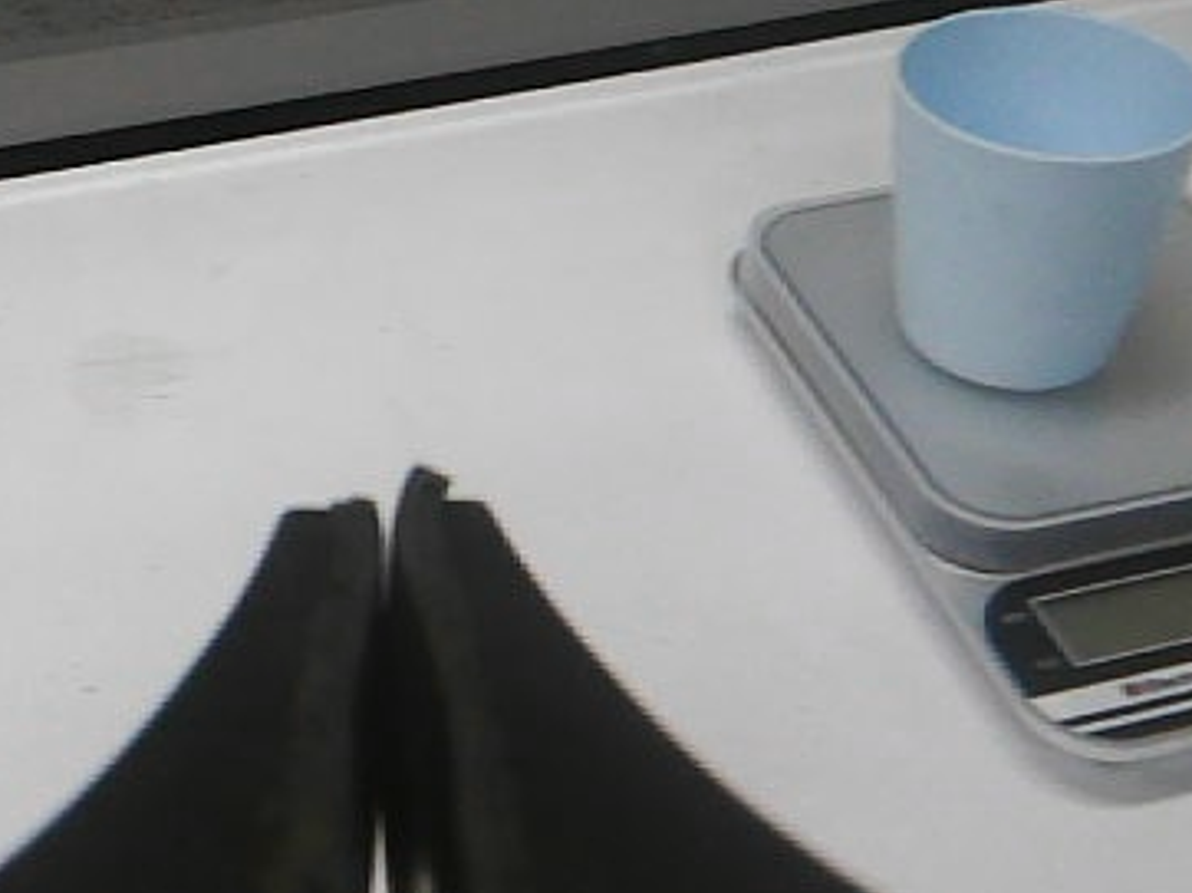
How long is the cup at (1048, 275) from one end to the other? [inches] Digits only. Answer: 4.0
Depth of the cup at (1048, 275) from the viewer? [inches] Digits only. Answer: 16.3
